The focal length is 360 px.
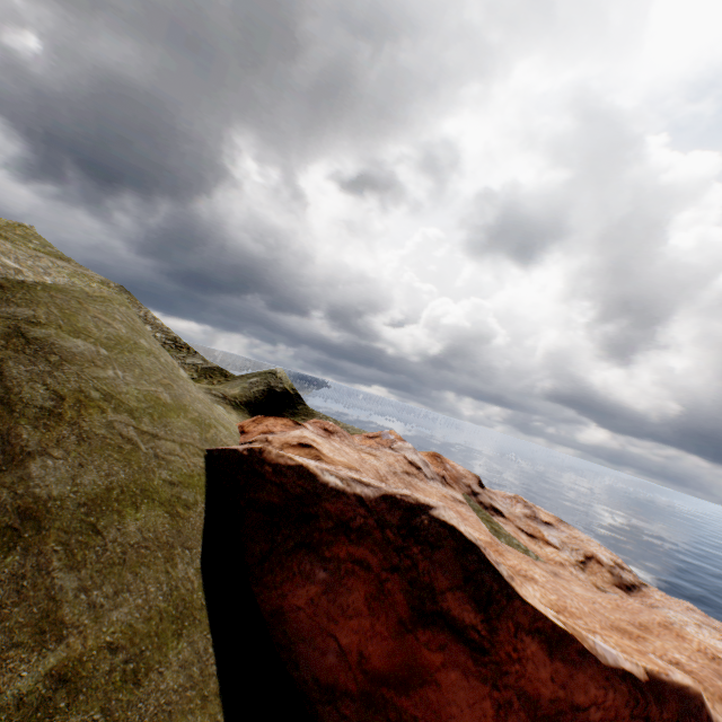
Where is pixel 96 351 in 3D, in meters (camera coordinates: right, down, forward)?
(-10.27, -0.37, 14.02)

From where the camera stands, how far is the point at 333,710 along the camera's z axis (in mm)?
11227

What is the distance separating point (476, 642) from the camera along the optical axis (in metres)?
11.8

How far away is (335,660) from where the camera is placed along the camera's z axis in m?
11.6

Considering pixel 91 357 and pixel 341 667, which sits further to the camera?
pixel 91 357

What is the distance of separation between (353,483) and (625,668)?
35.7 feet

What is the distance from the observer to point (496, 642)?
38.3ft

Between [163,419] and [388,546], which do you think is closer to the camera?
[388,546]

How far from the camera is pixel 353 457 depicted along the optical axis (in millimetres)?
20266

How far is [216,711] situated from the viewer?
30.8ft

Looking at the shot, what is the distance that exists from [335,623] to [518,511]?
2577 cm

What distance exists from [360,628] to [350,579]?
1.43 metres

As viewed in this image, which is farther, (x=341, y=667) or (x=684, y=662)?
(x=684, y=662)

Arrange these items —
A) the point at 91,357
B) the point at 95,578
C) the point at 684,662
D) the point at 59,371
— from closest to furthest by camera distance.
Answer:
the point at 95,578, the point at 59,371, the point at 91,357, the point at 684,662

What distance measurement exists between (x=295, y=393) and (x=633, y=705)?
3042cm

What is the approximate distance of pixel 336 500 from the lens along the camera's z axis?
1395 cm

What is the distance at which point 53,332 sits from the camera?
13.2m

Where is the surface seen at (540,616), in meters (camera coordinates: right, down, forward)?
(5.90, 8.38, 11.84)

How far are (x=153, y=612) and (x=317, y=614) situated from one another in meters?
4.99

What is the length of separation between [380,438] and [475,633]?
1616 cm

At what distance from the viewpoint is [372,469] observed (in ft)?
66.5

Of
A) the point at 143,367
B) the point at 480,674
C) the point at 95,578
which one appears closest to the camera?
the point at 95,578

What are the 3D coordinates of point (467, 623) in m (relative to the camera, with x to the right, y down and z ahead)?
(3.54, 8.71, 11.99)
